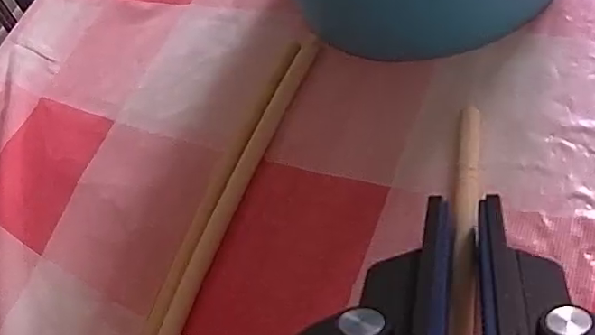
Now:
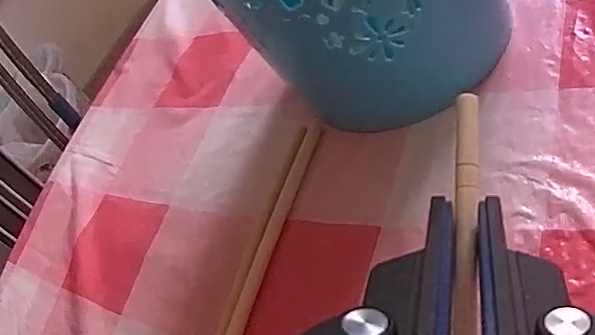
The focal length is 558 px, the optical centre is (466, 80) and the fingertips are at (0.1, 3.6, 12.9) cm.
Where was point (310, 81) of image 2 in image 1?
out of view
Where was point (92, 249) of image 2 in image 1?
[18, 164]
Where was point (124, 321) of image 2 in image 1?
[44, 264]
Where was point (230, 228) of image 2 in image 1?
[189, 160]
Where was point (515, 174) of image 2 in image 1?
[573, 143]
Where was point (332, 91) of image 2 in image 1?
[347, 0]
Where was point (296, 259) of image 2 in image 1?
[271, 213]
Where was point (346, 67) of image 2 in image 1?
out of view
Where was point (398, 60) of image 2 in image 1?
out of view
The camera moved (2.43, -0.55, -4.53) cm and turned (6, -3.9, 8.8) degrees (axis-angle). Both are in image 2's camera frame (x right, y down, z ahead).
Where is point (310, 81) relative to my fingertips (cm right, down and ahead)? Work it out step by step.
In image 1: out of view, so can't triangulate
Estimated depth ≈ 19.7 cm
Right of the camera ≈ -5.7 cm
Down from the camera ≈ 0.1 cm
Offset = (right, down, depth) − fingertips = (-5.7, 0.1, 19.7) − (0.1, 3.6, 12.9) = (-5.8, -3.5, 6.8) cm
Between the fingers? no
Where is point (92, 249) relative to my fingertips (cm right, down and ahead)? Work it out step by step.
In image 1: (18, 164)
Lens distortion: too large to triangulate
Estimated depth ≈ 21.2 cm
Right of the camera ≈ -17.8 cm
Down from the camera ≈ 8.1 cm
Offset = (right, down, depth) − fingertips = (-17.8, 8.1, 21.2) − (0.1, 3.6, 12.9) = (-17.9, 4.5, 8.3) cm
Between the fingers? no
